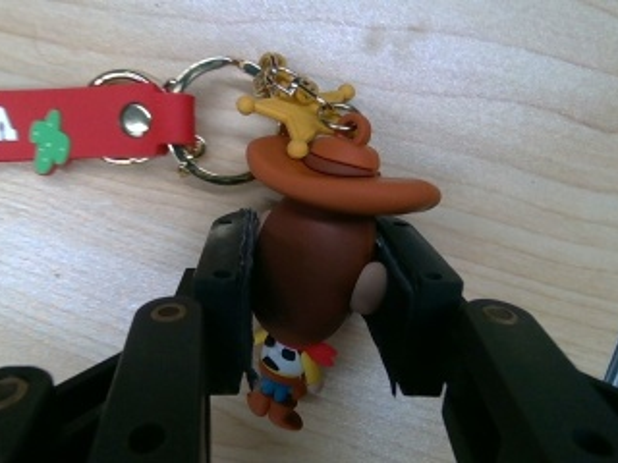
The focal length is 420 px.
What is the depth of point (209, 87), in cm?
10.6
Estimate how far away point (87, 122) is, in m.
0.097
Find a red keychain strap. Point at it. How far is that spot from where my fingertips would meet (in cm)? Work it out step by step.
Where the fingertips would meet: pixel (306, 255), depth ≈ 11.2 cm
Red keychain strap: pixel (112, 120), depth ≈ 9.7 cm
Forward = object depth − fingertip depth = 9.7 − 11.2 = -1.5 cm
Right of the fingertips ≈ -4.6 cm
Down from the fingertips ≈ -3.2 cm
Straight-line distance = √(forward² + right² + down²) = √((-1.5)² + (-4.6)² + (-3.2)²) = 5.8 cm
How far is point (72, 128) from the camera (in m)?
0.098
